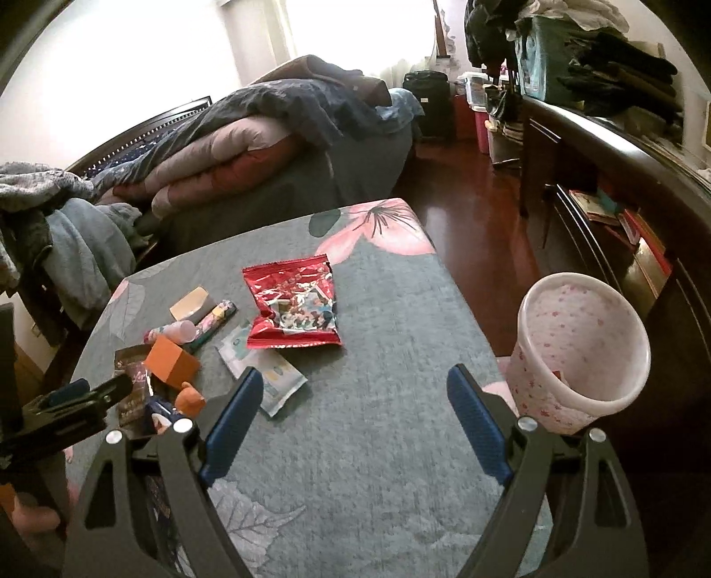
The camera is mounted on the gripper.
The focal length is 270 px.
What distance is the spot at pixel (368,256) from the camera at? Answer in centimetres.
29.8 cm

From this vantage point, how far off is the spot at pixel (343,110)? Answer in centimetres.
62.2 cm

Depth estimate for the spot at pixel (449,467), please. Answer in centimetres.
13.4 cm

depth check: the spot at pixel (505,249) vs the spot at pixel (243,481), which is farther
The spot at pixel (505,249)

Which is nearer to the camera, would you say: the spot at pixel (237,320) or the spot at pixel (285,142)?
The spot at pixel (237,320)

How far is the spot at pixel (243,481) to the spot at pixel (449,467)? Answer in centimetres.
13.7 cm

Distance of the spot at pixel (237,320) relative to the spot at pixel (505,249)? Answer in centimetres.
116.7 cm

